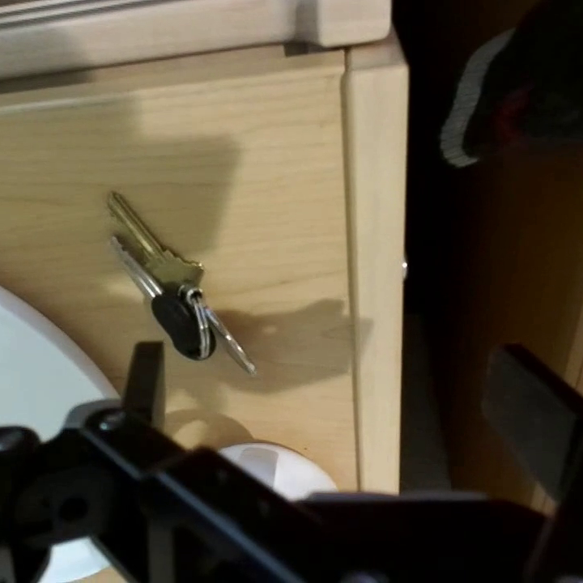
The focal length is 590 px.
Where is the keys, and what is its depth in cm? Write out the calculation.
Pixel: (181, 300)
Edges: (121, 194), (213, 352)
Size in pixels = sqrt((213 - 121)^2 + (352 - 194)^2) = 183 px
True size: about 7.4 cm
Distance from the camera = focal length * true size / size in pixels = 590 * 7.4 / 183 = 23.9 cm
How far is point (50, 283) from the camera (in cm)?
25.8
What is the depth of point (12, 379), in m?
0.287
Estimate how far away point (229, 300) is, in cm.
24.5
